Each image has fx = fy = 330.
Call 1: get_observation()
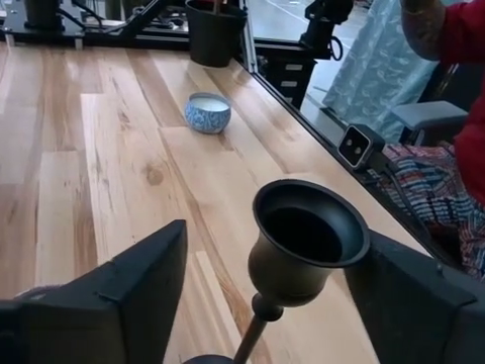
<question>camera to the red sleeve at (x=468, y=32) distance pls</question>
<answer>71.7 cm</answer>
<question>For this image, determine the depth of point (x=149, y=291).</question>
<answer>7.2 cm</answer>
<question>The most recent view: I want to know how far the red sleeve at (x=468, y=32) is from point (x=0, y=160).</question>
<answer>88.6 cm</answer>
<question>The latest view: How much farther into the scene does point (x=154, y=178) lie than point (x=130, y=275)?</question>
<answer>28.9 cm</answer>
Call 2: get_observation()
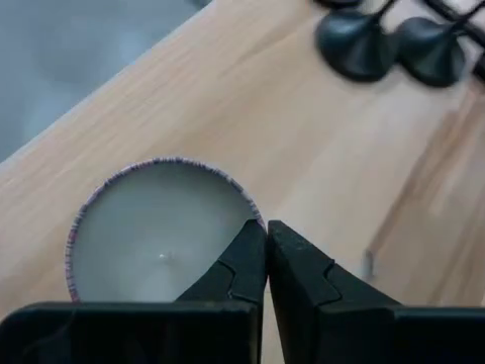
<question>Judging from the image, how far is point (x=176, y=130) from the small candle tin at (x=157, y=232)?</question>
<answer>10.8 cm</answer>
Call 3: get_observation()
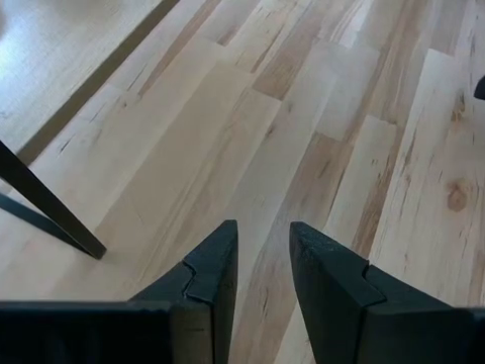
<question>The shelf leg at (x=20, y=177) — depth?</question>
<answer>14.6 cm</answer>
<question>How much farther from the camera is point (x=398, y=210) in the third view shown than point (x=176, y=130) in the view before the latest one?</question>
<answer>10.8 cm</answer>
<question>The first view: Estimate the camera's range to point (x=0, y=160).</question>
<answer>32.9 cm</answer>
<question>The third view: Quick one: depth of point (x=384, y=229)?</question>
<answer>30.3 cm</answer>
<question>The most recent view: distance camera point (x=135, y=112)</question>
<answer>33.8 cm</answer>
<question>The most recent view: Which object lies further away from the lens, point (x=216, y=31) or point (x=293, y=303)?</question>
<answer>point (x=216, y=31)</answer>
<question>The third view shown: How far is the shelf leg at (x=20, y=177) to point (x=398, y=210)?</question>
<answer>30.2 cm</answer>
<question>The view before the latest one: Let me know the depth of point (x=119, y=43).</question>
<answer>138.6 cm</answer>
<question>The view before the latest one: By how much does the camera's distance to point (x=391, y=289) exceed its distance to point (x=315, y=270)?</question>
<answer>29.4 cm</answer>
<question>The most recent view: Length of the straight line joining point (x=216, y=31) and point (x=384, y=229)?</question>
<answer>30.3 cm</answer>
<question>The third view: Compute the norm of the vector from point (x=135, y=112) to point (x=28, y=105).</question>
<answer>18.8 cm</answer>
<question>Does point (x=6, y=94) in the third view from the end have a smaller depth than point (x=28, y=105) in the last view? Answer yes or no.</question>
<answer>no</answer>
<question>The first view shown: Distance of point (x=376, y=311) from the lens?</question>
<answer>8.4 cm</answer>
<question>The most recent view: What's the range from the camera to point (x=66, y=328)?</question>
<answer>3.4 cm</answer>
